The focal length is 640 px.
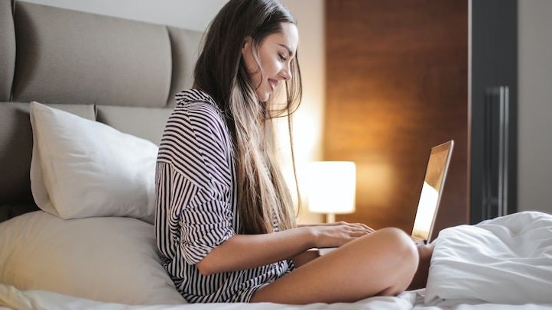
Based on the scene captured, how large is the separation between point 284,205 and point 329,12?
6.92ft

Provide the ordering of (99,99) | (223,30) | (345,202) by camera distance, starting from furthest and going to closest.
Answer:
1. (345,202)
2. (99,99)
3. (223,30)

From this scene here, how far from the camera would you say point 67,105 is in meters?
1.93

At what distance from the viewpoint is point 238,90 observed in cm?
168

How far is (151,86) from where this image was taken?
7.27 feet

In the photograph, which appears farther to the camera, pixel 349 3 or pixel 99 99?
pixel 349 3

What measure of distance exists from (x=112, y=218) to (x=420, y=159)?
209 cm

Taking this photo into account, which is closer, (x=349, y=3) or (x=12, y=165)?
(x=12, y=165)

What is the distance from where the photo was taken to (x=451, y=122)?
10.8ft

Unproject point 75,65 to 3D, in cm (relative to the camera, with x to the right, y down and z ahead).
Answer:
(-61, -27, 192)

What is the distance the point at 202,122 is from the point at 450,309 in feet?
2.21

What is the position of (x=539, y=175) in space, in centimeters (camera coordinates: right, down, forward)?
(144, 11, 350)

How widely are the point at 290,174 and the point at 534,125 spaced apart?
1.40m

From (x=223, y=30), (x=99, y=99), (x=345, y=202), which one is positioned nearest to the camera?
(x=223, y=30)

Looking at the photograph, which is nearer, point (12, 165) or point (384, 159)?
point (12, 165)

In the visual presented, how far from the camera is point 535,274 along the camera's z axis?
134 centimetres

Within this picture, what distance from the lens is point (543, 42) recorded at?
138 inches

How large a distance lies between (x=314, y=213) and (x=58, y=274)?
2209mm

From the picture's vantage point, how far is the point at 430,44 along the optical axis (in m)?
3.35

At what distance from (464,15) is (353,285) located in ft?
7.59

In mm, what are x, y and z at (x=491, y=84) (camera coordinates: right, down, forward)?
(1196, -392, 3530)

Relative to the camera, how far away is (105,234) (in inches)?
61.3

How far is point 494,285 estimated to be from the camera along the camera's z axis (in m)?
1.34
